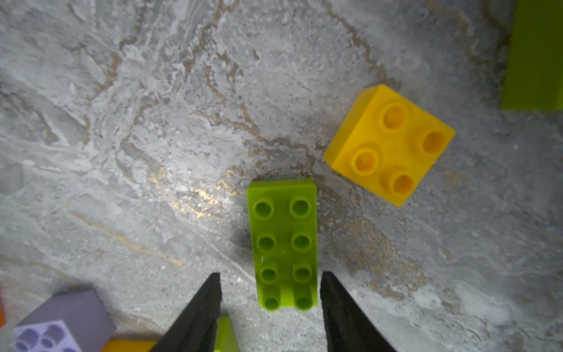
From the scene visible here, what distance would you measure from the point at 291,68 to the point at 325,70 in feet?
0.048

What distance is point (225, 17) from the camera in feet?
0.269

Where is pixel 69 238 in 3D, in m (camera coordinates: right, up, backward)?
(-0.115, -0.035, -0.111)

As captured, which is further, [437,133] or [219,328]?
[219,328]

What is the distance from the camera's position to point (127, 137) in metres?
0.096

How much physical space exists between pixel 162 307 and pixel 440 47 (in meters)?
0.190

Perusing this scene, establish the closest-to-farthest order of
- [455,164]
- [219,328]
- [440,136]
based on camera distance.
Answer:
[440,136]
[455,164]
[219,328]

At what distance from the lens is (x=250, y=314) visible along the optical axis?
0.119m

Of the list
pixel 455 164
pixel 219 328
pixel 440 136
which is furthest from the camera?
pixel 219 328

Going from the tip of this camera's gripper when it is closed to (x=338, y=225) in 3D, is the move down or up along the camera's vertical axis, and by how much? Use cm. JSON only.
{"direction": "up", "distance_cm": 2.5}

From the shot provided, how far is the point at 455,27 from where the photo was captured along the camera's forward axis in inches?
3.14

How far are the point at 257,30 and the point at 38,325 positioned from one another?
0.581ft

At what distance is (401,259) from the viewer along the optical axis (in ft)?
0.350

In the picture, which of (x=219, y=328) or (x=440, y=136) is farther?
(x=219, y=328)

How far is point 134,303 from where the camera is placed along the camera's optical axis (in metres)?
0.121

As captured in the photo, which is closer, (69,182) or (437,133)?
(437,133)

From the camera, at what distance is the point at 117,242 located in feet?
0.362

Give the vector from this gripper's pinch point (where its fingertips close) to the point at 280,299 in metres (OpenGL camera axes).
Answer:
(0.003, -0.008, -0.002)

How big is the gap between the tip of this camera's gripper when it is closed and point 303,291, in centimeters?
1.5

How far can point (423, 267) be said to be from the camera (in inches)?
4.23

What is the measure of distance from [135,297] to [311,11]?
0.170m

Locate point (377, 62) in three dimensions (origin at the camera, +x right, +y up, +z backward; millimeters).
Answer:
(45, 44, -84)

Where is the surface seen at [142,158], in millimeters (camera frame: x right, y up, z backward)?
(-65, 6, -98)

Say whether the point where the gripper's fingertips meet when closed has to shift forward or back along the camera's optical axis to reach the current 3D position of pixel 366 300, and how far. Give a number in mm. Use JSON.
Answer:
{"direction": "forward", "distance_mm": 19}

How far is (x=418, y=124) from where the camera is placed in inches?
2.77

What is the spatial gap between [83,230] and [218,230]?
0.250 feet

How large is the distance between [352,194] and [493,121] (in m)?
0.068
